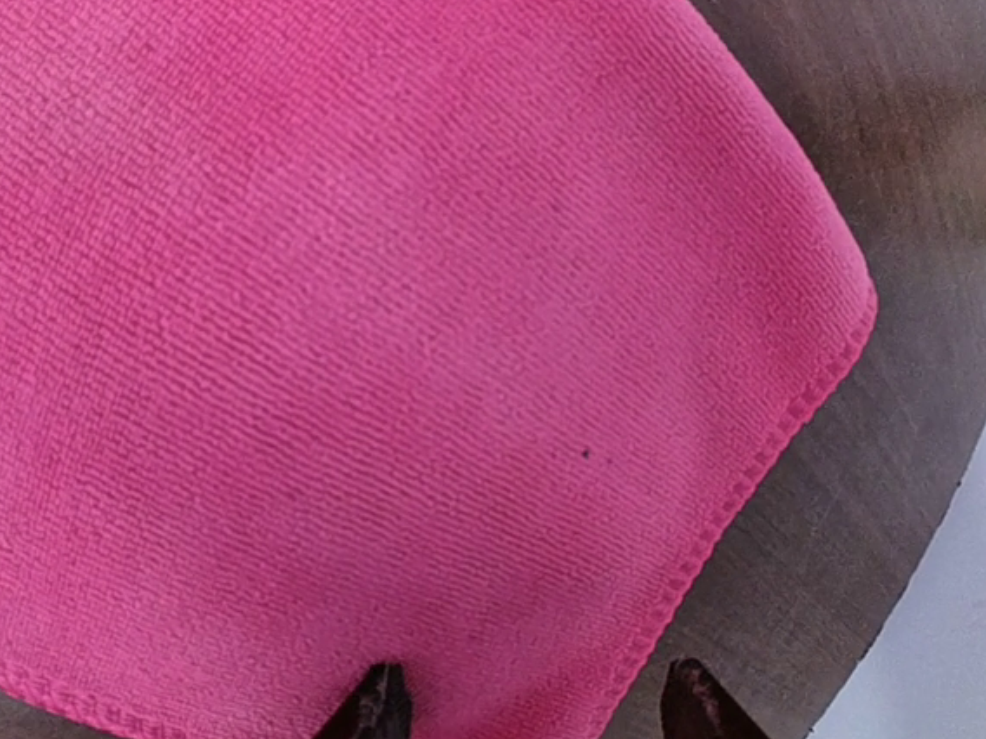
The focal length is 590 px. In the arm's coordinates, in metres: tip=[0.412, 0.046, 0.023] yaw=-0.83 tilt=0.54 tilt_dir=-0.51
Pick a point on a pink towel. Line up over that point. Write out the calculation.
Pink towel: pixel (408, 300)
Spot straight below the gripper: (516, 666)
Offset right in the image ≈ -0.014 m
Offset up in the image ≈ 0.067 m
Image right, in the arm's axes = (cos(yaw), sin(yaw)) = (cos(-0.83), sin(-0.83)) = (0.675, -0.738)
Image up, in the arm's axes = (-sin(yaw), cos(yaw)) = (0.738, 0.675)
Move = offset right × image right + offset up × image up = -0.014 × (0.675, -0.738) + 0.067 × (0.738, 0.675) = (0.040, 0.056) m
Target = tip + move = (0.412, 0.046) + (0.040, 0.056) = (0.452, 0.102) m
Distance to move = √(0.040² + 0.056²) = 0.069 m
Lined up before the move (within 0.02 m)? 0.069 ≥ 0.02, so no
